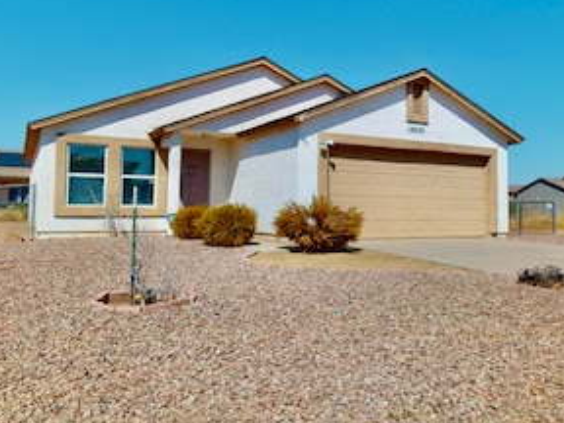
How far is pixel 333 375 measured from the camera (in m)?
4.56

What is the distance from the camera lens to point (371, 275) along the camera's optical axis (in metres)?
9.18

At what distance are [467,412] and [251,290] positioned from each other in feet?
14.1

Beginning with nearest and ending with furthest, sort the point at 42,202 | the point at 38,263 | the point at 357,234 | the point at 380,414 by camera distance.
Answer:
the point at 380,414 < the point at 38,263 < the point at 357,234 < the point at 42,202

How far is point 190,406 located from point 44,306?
11.5 feet

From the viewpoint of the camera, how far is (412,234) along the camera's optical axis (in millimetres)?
16329

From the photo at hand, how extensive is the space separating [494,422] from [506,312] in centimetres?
300

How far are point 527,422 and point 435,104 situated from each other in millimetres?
13950

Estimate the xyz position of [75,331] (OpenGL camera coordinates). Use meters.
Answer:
(-1.86, -1.08, -5.75)

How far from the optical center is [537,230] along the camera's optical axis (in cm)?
2364

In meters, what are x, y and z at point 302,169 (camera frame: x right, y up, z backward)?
(0.54, 1.06, -14.89)

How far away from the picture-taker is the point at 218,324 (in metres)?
6.09

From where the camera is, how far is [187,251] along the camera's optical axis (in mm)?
12540

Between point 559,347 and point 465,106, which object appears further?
point 465,106

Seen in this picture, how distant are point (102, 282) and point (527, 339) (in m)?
5.58

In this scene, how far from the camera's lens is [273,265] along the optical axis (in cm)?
1055

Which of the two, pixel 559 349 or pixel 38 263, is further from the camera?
pixel 38 263

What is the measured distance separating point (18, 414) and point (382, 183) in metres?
13.1

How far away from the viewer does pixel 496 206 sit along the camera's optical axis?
17.4 meters

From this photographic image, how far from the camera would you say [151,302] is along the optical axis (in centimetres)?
705

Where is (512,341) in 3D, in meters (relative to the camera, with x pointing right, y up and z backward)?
(2.09, -1.17, -5.40)

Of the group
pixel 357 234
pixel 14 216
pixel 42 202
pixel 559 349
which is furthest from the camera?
pixel 14 216

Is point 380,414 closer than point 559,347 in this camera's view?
Yes
